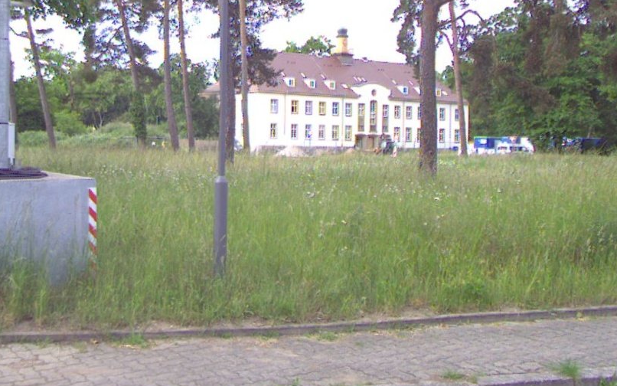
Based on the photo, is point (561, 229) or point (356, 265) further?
point (561, 229)

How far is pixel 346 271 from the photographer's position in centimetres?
722

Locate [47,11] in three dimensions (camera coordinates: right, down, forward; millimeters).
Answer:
(-7574, -5069, 20755)

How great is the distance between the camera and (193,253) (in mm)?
6604

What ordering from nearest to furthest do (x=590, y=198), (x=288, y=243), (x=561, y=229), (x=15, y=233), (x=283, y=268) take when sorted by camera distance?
1. (x=15, y=233)
2. (x=283, y=268)
3. (x=288, y=243)
4. (x=561, y=229)
5. (x=590, y=198)

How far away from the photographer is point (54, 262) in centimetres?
610

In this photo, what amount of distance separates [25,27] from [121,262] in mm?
42664

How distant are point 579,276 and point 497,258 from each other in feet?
2.31

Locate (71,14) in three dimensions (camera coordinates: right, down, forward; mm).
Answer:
(-6256, -4550, 19049)

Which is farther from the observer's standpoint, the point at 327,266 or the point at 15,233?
the point at 327,266

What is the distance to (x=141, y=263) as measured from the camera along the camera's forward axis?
6.15 meters

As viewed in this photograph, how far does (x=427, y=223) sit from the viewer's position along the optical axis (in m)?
8.31

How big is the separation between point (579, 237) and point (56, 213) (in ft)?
16.7

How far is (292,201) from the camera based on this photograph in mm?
7870

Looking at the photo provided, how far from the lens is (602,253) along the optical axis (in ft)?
27.1

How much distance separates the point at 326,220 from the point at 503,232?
175 cm

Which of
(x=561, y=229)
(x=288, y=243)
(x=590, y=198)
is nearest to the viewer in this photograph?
(x=288, y=243)

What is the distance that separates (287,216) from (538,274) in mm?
2372

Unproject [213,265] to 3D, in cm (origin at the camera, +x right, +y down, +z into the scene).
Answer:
(-81, 58, 630)

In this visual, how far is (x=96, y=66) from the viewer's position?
2396 inches

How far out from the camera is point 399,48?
233 feet

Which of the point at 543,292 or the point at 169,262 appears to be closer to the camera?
the point at 169,262

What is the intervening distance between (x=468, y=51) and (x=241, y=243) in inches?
586
